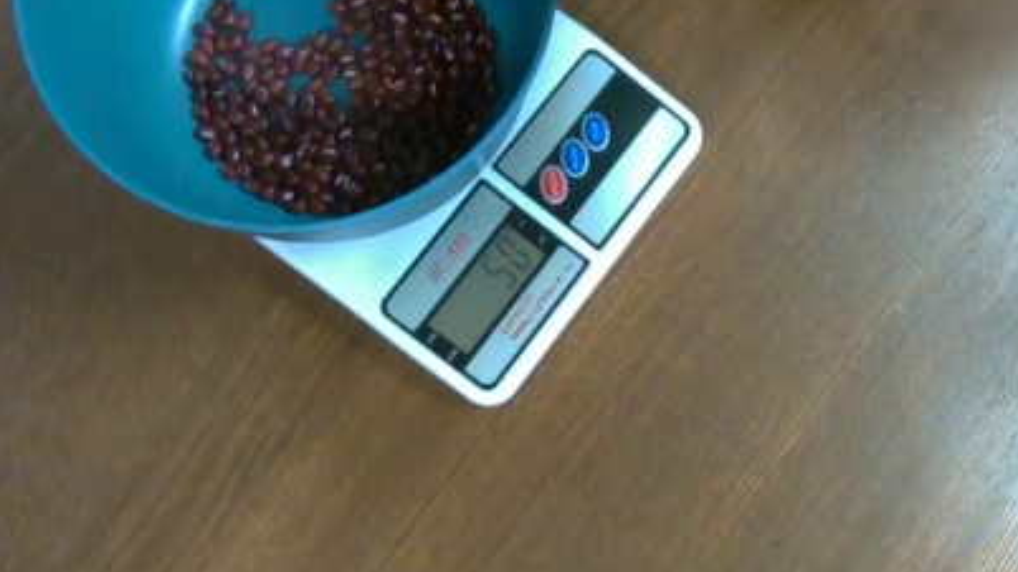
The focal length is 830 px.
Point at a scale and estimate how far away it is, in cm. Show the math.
Pixel: (472, 284)
Edges: (378, 331), (604, 42)
Span in the image = √((604 − 378)² + (331 − 42)²) = 367 px
True span ≈ 15.3 cm
Depth = focal length × true span / span in the image = 830 × 15.3 / 367 = 34.6 cm
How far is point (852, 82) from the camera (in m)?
0.371
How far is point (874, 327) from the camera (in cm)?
35.5
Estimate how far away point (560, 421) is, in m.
0.341
